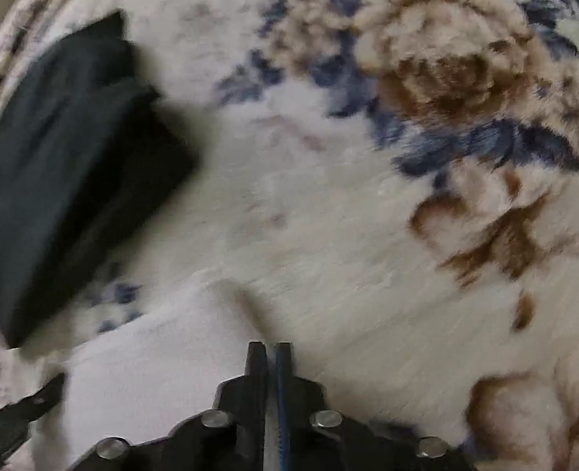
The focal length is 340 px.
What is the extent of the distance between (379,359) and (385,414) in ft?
0.073

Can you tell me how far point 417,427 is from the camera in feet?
0.351

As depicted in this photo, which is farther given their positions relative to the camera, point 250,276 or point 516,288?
point 250,276

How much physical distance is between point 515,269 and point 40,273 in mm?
269

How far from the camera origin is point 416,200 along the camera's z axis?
0.412ft

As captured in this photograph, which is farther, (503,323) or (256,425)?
(503,323)

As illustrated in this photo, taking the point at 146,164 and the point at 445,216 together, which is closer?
the point at 445,216

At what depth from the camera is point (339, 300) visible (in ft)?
0.424

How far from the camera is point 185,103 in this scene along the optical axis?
0.184 meters

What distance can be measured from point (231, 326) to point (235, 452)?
0.073 metres

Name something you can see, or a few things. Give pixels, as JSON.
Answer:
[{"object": "white garment", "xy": [164, 386]}]

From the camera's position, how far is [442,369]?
10.9 centimetres

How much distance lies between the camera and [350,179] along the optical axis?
13.7cm

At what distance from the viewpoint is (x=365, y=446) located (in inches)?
2.54

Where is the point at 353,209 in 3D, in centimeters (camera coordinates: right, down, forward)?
(2.6, -1.1, 13.4)

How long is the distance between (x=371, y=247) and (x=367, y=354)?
41mm

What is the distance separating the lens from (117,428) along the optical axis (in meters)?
0.142

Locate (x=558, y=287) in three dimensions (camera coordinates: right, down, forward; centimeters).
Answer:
(10.1, 1.6, 9.5)
